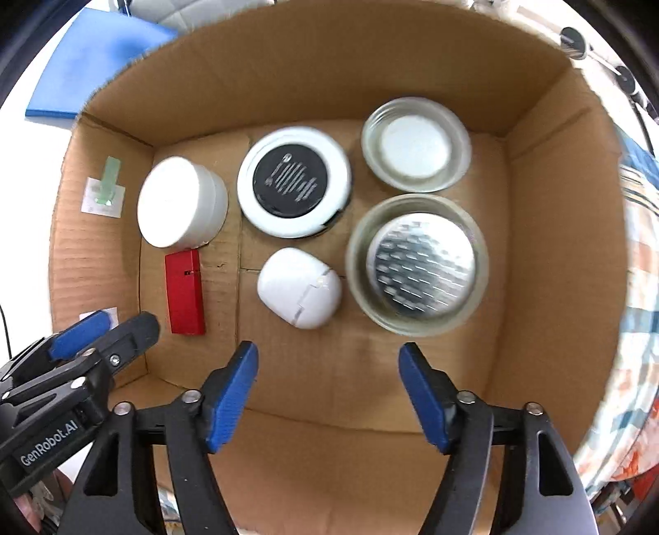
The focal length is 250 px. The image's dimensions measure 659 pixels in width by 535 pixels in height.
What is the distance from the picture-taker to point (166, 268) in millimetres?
164

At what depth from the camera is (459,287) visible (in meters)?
0.095

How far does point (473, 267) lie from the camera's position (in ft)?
0.312

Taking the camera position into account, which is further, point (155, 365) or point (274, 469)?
point (155, 365)

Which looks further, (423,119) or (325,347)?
(325,347)

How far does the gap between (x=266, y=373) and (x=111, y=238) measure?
16.1 centimetres

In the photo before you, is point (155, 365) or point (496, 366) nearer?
point (496, 366)

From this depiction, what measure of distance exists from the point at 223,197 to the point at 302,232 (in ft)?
0.209

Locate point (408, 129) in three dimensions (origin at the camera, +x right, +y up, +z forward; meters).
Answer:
(0.046, 0.086, 0.120)

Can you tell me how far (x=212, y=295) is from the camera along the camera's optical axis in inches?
6.86

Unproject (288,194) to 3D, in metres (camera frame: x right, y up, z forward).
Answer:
(-0.022, 0.049, 0.138)

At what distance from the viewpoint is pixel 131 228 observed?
160 millimetres

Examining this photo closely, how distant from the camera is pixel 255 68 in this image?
0.103 metres

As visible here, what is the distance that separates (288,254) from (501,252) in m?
0.137

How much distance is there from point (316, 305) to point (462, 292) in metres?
0.077

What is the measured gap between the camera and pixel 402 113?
11.8cm

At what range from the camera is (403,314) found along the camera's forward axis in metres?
0.106

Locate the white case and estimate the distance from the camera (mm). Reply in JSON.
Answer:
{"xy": [299, 288], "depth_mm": 139}
